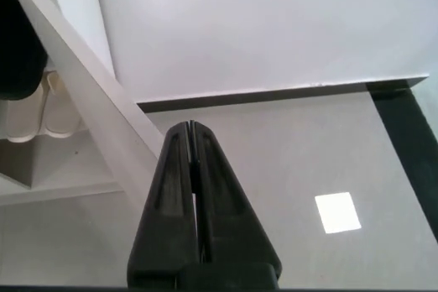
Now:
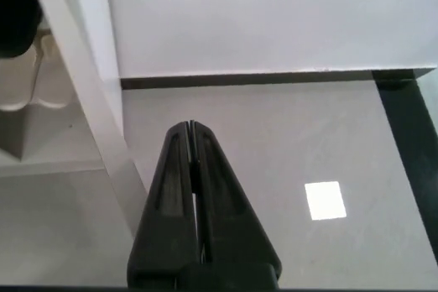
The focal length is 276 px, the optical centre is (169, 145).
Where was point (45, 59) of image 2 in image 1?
[51, 93]
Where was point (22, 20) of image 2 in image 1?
[30, 65]
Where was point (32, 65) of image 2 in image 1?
[39, 100]
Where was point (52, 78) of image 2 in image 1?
[58, 110]
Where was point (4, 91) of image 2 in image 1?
[14, 125]
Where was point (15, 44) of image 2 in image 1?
[24, 87]
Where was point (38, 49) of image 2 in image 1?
[44, 84]
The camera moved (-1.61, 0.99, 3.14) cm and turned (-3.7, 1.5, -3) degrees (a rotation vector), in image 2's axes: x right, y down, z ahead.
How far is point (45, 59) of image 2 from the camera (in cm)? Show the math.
Match in image 1: (51, 93)
Lens distortion: small
Without the rotation = (51, 93) rotated by (3.7, -1.5, 3) degrees = (44, 67)
Parallax in y = 67 - 59 = 8 px, too small to triangulate
Depth ≈ 62.3 cm
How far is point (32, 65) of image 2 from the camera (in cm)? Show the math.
Match in image 1: (39, 100)
Lens distortion: small
Without the rotation = (39, 100) rotated by (3.7, -1.5, 3) degrees = (31, 74)
Parallax in y = 74 - 65 = 9 px, too small to triangulate
Depth ≈ 61.3 cm
